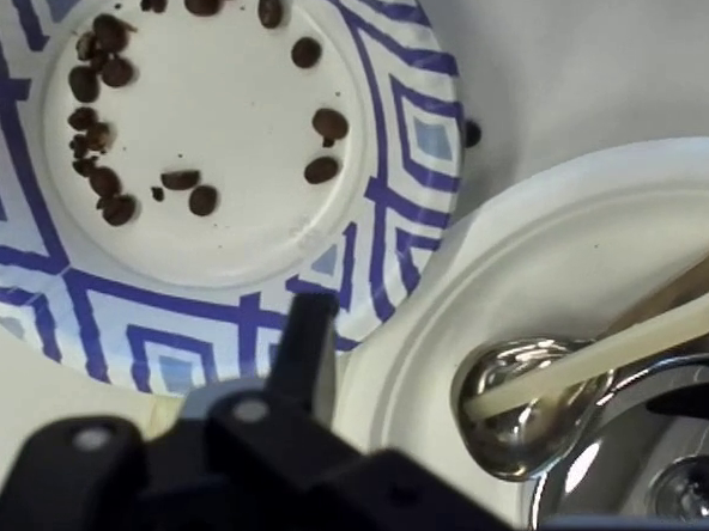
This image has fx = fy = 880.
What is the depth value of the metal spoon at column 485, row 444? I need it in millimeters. Approximately 293 millimeters.
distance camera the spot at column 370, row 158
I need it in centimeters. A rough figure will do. Approximately 27 centimeters.
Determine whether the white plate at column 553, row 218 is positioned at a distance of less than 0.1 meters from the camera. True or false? False.
